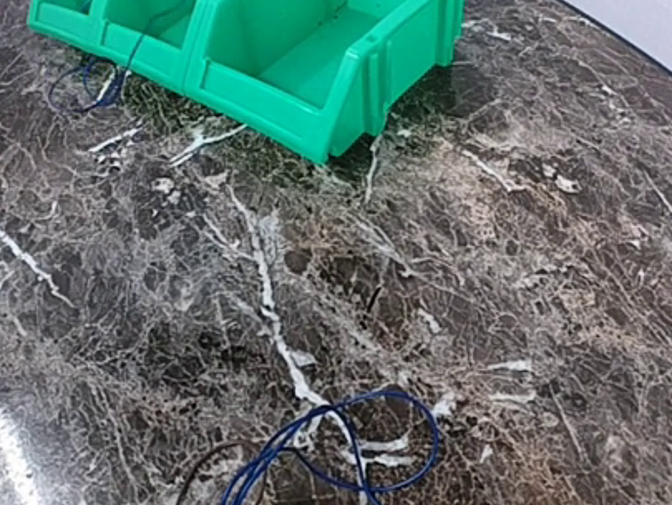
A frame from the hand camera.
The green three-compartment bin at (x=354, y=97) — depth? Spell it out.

Thirteen inches

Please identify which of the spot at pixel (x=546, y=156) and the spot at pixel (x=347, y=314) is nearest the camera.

The spot at pixel (x=347, y=314)

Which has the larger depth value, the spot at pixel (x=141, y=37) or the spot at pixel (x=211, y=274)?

The spot at pixel (x=141, y=37)

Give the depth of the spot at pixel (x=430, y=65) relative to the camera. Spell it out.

Fifteen inches

